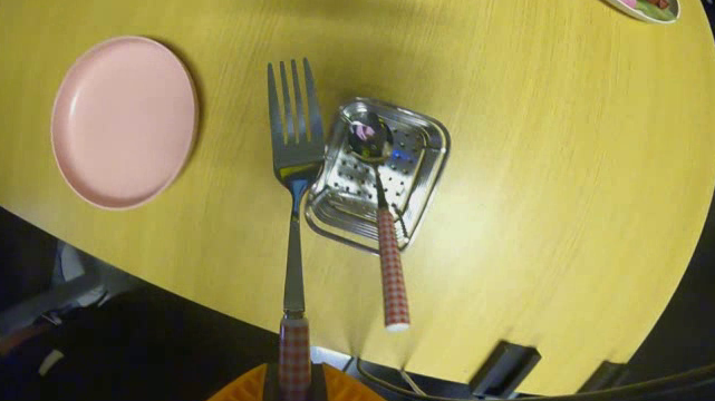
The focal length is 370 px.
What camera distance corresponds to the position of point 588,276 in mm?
317

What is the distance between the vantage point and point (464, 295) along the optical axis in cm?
33.0

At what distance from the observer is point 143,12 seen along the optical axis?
31.7cm

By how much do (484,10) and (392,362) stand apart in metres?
0.413

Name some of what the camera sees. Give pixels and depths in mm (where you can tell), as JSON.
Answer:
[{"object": "plate", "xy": [124, 120], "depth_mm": 331}, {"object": "holder", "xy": [433, 152]}]

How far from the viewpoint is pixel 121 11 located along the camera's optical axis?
318mm

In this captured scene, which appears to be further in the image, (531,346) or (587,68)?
(531,346)

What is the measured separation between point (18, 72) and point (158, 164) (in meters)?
0.355

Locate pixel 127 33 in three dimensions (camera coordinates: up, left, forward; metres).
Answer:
(0.233, 0.254, 0.322)

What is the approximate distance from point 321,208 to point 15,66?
0.554m

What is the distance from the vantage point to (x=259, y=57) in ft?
1.039

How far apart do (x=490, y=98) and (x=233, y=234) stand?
0.285 metres

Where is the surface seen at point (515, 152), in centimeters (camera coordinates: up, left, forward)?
(5.1, -14.4, 30.7)

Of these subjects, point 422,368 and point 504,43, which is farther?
point 422,368

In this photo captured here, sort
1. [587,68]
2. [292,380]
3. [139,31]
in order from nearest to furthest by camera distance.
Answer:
[292,380], [587,68], [139,31]

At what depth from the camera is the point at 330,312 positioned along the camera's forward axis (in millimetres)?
346

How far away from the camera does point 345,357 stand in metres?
0.352

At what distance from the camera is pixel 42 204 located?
1.186 feet
